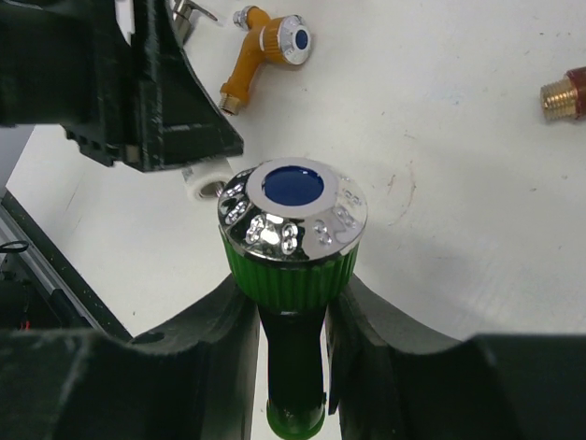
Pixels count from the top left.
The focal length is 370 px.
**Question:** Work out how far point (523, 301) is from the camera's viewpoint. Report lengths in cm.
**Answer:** About 19.9cm.

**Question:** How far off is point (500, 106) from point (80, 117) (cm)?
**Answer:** About 24.9cm.

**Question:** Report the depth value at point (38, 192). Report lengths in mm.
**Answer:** About 528mm.

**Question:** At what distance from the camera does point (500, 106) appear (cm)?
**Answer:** About 23.1cm.

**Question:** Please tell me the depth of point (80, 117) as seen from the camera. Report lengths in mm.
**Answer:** About 193mm.

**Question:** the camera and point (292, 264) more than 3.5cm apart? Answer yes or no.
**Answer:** Yes.

